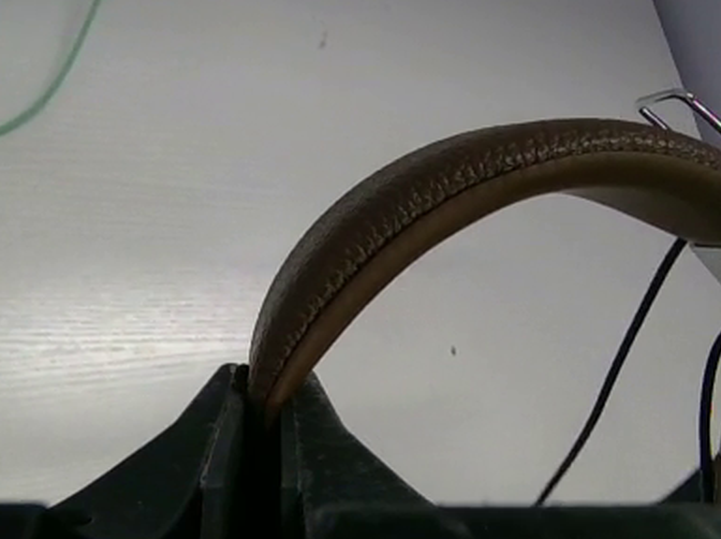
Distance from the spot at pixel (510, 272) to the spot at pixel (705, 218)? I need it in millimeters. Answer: about 424 mm
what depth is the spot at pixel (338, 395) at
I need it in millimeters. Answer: about 455 mm
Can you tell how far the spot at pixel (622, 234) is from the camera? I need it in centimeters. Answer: about 66.8 cm
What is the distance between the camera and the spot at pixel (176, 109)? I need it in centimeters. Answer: about 46.2 cm
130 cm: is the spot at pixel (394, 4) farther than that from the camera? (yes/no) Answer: no
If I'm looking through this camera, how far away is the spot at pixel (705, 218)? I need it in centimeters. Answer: about 15.4 cm
